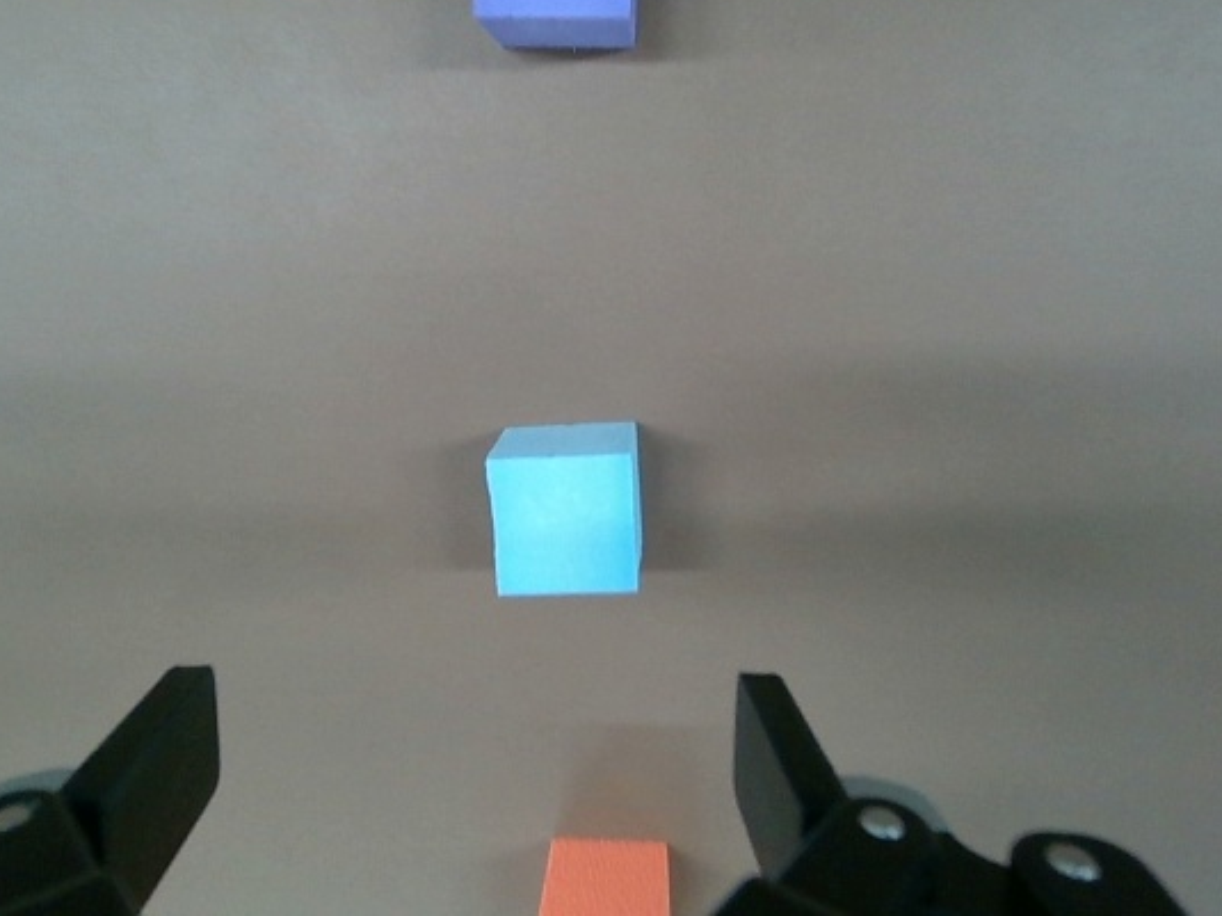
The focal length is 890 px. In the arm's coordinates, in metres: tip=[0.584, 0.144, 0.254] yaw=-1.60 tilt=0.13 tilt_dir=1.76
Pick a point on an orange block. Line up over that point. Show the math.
Orange block: at (595, 876)
Spot straight below the gripper: (578, 439)
Gap right in the picture ≈ 0.004 m
Gap up in the picture ≈ -0.226 m
Picture right, in the arm's axes = (cos(yaw), sin(yaw)) = (cos(-1.60), sin(-1.60)) = (-0.029, -1.000)
Picture up, in the arm's axes = (-sin(yaw), cos(yaw)) = (1.000, -0.029)
Move = gap right · picture right + gap up · picture up = 0.004 · (-0.029, -1.000) + (-0.226) · (1.000, -0.029) = (-0.226, 0.003) m
Target = tip + move = (0.584, 0.144) + (-0.226, 0.003) = (0.358, 0.147) m
Length of the move = √((-0.226)² + 0.003²) = 0.226 m
Lined up before the move (within 0.02 m)? 0.226 ≥ 0.02, so no
